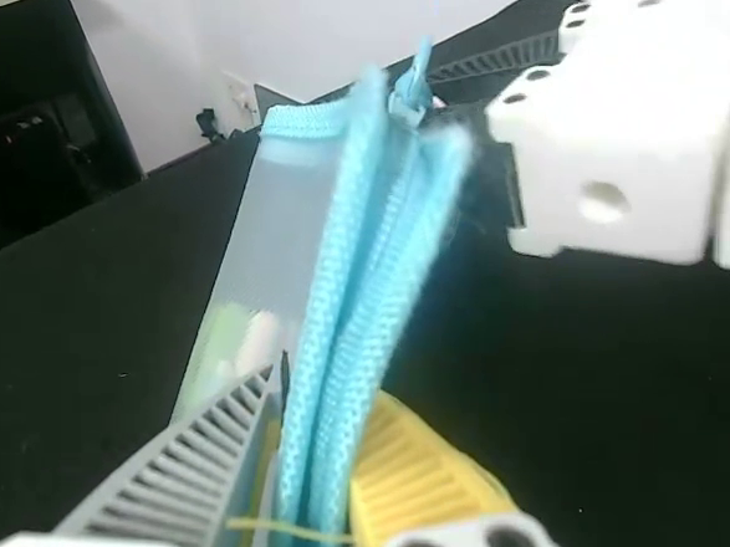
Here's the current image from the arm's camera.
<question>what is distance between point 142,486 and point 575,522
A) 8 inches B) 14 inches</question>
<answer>A) 8 inches</answer>
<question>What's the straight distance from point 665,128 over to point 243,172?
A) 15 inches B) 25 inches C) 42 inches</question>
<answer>A) 15 inches</answer>
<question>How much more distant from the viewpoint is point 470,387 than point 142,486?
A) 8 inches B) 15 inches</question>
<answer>A) 8 inches</answer>
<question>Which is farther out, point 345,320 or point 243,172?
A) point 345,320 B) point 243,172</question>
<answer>B) point 243,172</answer>
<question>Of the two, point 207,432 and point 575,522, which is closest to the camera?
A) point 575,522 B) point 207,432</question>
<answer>B) point 207,432</answer>
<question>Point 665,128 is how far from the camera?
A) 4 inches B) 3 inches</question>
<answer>A) 4 inches</answer>
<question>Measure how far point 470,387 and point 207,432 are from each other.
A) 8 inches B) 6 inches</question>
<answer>A) 8 inches</answer>
